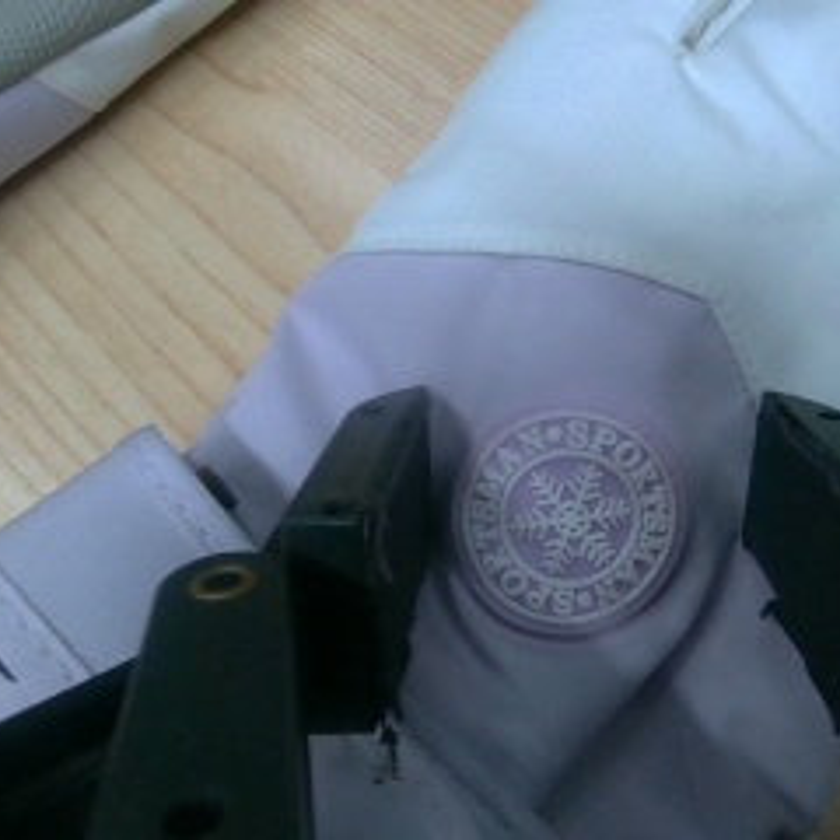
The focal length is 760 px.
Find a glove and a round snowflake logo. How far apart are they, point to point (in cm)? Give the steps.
Glove: pixel (736, 201), depth ~ 11.6 cm
Round snowflake logo: pixel (565, 498), depth ~ 9.8 cm
Gap in the image plane ~ 5.1 cm
Depth gap = 11.6 - 9.8 = 1.8 cm
Distance = sqrt(gap in the image plane**2 + depth gap**2) = sqrt(5.1**2 + 1.8**2) = 5.4 cm
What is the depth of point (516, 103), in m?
0.128
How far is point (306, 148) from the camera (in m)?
0.152
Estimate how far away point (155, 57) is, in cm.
15.2
